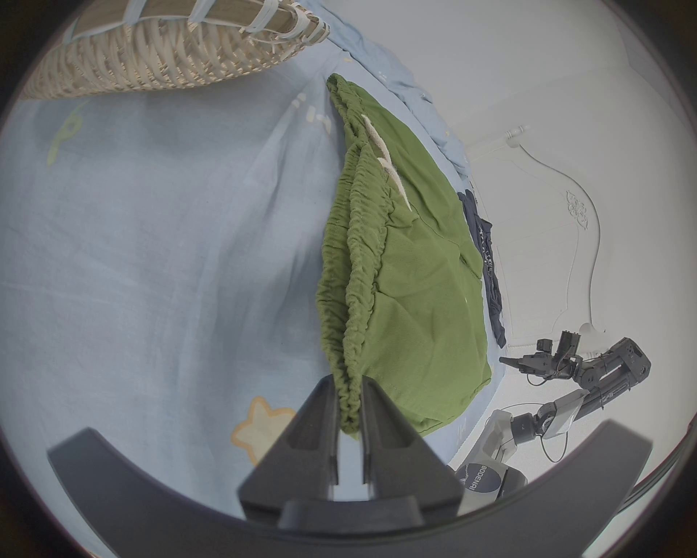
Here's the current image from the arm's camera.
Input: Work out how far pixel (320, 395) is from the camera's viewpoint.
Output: about 0.072m
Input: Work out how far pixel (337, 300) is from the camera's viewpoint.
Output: about 0.098m
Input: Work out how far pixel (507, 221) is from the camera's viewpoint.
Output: about 0.833m
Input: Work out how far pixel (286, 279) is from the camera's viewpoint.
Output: about 0.102m
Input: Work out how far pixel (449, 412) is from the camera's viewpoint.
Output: about 0.148m
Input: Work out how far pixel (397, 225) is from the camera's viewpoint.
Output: about 0.119m
